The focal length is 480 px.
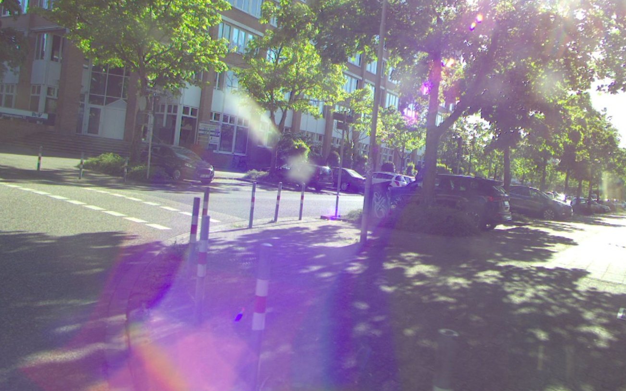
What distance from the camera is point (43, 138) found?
29.9m

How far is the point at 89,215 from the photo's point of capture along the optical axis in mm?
9218

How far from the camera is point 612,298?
6000mm

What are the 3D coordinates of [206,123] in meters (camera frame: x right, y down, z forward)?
(-7.51, -4.96, 34.70)

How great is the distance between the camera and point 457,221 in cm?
1116

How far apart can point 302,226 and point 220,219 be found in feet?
6.08

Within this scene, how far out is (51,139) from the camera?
29.6m

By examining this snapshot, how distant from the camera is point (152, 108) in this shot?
714 inches

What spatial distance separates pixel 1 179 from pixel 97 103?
32.8 m

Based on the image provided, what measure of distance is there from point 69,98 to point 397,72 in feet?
88.3

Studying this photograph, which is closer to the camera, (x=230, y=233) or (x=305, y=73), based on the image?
(x=230, y=233)

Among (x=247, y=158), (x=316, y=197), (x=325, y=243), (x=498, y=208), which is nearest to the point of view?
(x=325, y=243)

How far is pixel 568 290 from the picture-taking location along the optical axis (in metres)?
6.23

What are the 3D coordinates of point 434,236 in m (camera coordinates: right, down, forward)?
(2.77, 0.90, 10.66)

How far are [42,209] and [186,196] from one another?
19.0 ft

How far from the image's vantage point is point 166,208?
11588 mm

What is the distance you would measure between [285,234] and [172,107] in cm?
2906

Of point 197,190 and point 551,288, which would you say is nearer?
point 551,288

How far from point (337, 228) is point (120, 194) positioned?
243 inches

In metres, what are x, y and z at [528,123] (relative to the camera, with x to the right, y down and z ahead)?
(8.28, -2.63, 17.44)

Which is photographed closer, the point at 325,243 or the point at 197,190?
the point at 325,243

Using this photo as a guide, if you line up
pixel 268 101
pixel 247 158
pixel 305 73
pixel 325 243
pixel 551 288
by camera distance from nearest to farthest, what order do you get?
pixel 551 288 < pixel 325 243 < pixel 305 73 < pixel 268 101 < pixel 247 158

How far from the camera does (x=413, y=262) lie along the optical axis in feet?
24.5
